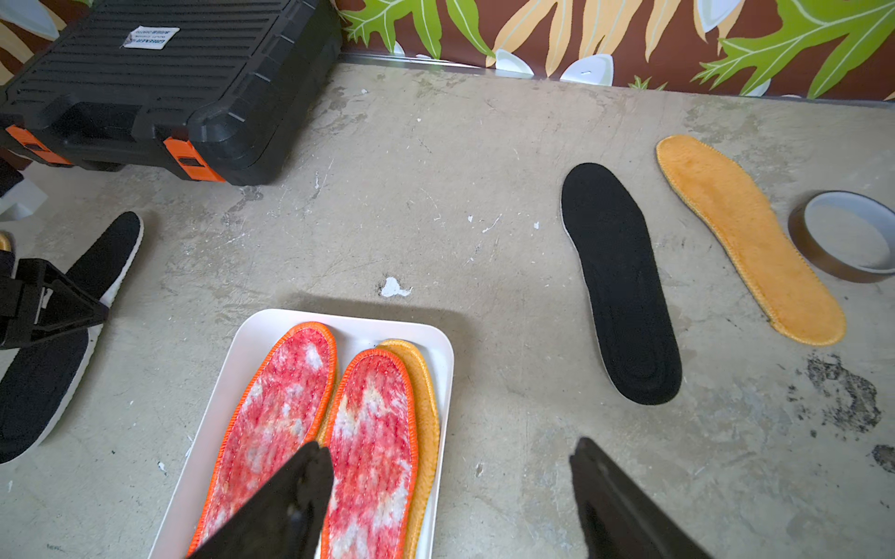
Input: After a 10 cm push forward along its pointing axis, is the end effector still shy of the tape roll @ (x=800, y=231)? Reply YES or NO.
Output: YES
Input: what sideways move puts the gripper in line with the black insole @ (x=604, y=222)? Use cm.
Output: right: 16.1
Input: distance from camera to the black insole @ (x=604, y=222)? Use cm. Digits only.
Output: 32.3
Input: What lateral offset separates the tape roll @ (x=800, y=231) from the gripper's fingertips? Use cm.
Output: right: 33.9
